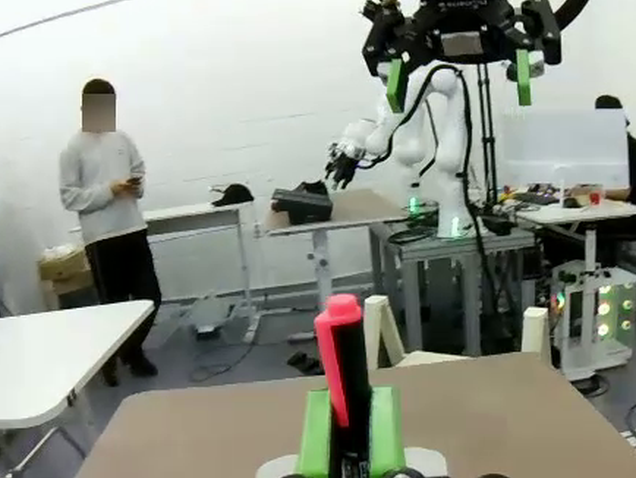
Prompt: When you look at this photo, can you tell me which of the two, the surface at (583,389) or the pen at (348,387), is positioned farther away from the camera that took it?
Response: The surface at (583,389)

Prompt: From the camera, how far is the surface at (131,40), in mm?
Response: About 3826 millimetres

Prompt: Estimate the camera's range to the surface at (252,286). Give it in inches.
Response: About 165.6 inches

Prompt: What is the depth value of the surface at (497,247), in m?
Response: About 2.267 metres

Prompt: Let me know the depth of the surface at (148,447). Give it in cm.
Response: About 57.2 centimetres

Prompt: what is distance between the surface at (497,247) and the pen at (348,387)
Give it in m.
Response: About 2.271 metres

